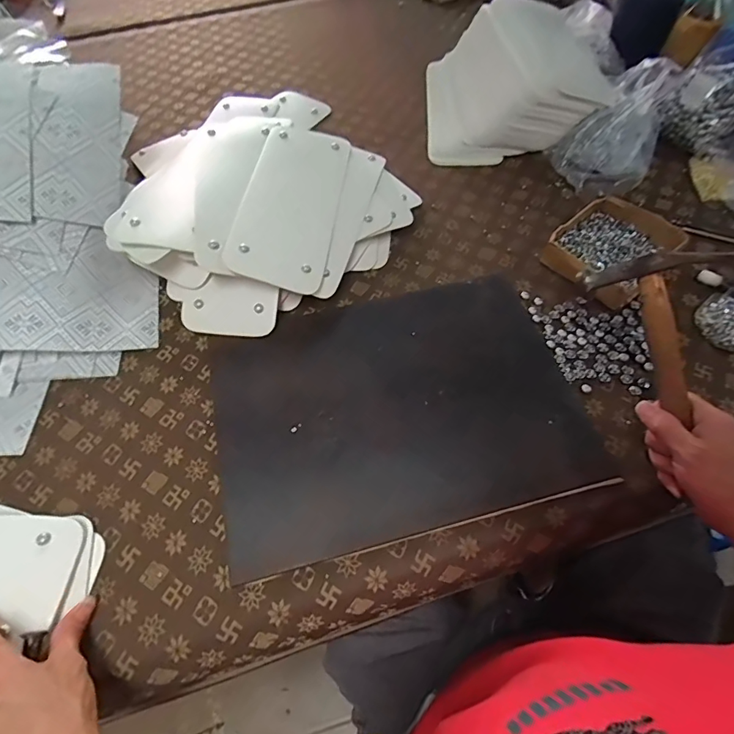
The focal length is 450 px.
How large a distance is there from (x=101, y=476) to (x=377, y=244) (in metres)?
0.44

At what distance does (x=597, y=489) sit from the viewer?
0.45 metres

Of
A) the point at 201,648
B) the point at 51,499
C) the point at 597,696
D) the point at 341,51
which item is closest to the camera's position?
the point at 597,696

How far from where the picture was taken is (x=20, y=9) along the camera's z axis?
3.670 feet

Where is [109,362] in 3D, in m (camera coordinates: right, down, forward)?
(-0.319, -0.006, 0.561)

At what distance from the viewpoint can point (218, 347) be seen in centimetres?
56.2

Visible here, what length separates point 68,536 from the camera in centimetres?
44.4

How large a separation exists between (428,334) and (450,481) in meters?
0.18

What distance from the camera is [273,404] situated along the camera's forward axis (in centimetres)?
51.9

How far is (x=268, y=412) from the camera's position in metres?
0.52

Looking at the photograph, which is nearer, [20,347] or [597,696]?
[597,696]

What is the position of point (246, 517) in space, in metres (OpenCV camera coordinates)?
(-0.123, 0.153, 0.461)

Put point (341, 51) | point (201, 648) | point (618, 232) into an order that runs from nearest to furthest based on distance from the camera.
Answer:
point (201, 648), point (618, 232), point (341, 51)

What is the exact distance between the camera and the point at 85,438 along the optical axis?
20.33 inches

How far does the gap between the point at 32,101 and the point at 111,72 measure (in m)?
0.12

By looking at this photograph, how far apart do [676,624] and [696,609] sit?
29mm

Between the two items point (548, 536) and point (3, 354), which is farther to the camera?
point (3, 354)

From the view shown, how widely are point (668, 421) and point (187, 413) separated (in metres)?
0.50

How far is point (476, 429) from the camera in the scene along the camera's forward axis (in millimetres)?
498

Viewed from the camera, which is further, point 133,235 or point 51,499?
point 133,235

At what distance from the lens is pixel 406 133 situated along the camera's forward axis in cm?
77.0

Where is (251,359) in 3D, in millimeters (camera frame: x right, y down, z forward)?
(-141, -9, 551)

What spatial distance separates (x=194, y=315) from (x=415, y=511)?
35.4 centimetres
